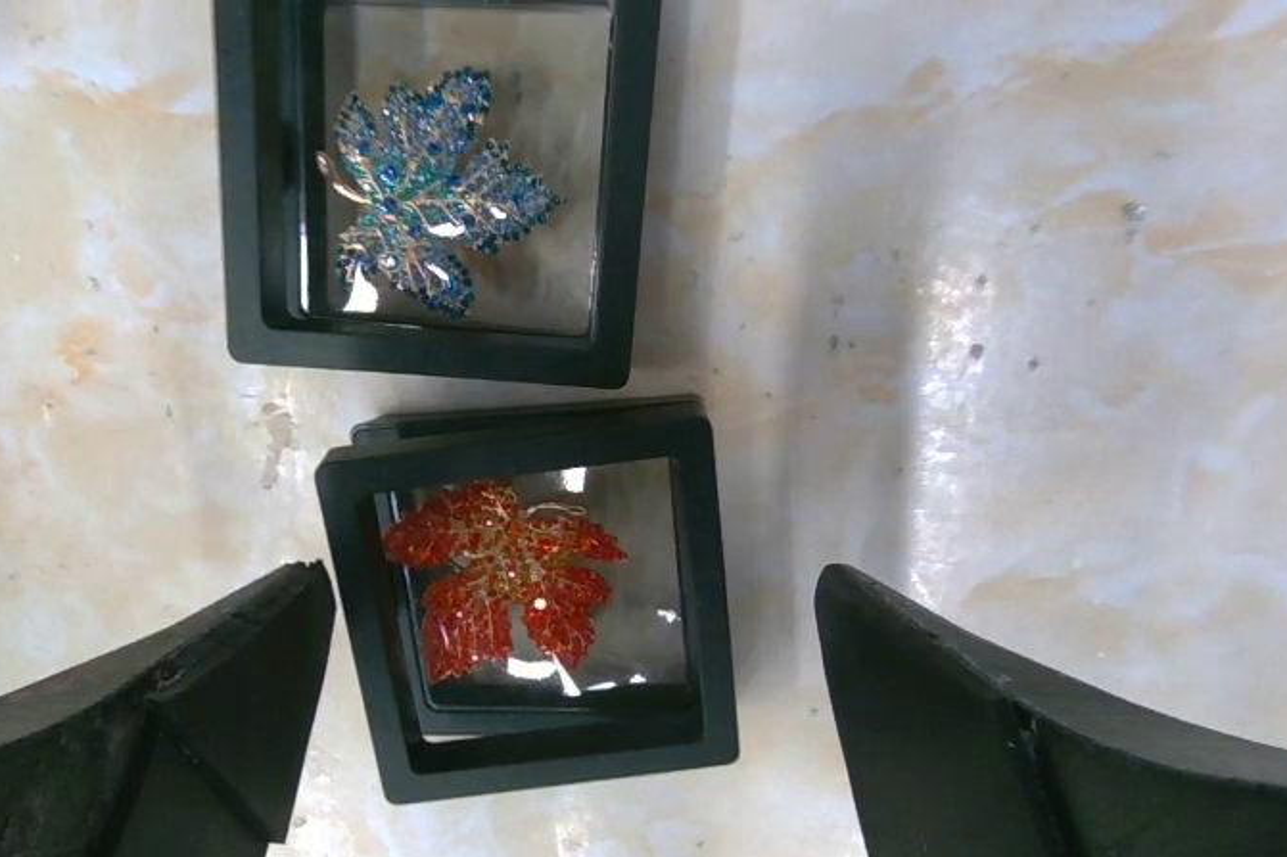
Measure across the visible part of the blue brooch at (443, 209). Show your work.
True size: about 3.7 cm
Edge pixels: (415, 91), (467, 309)
Apparent size = sqrt((467 - 415)^2 + (309 - 91)^2) = 224 px
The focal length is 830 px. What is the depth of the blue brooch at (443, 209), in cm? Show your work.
Distance from the camera = focal length * true size / apparent size = 830 * 3.7 / 224 = 13.7 cm
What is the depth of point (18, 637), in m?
0.205
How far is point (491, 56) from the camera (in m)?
0.143
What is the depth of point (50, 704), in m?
0.082
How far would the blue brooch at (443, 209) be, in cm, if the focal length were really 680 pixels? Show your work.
Distance from the camera = focal length * true size / apparent size = 680 * 3.7 / 224 = 11.2 cm
